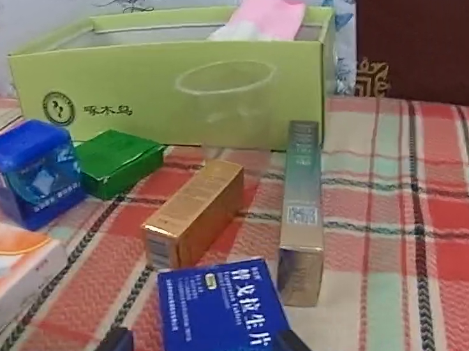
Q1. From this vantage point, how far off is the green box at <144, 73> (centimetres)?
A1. about 36.1 cm

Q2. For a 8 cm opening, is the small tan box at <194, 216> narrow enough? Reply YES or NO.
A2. YES

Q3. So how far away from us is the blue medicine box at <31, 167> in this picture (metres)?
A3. about 0.296 m

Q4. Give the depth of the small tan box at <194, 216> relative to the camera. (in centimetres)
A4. about 25.8 cm

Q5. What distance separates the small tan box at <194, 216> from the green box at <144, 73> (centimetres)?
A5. about 15.9 cm

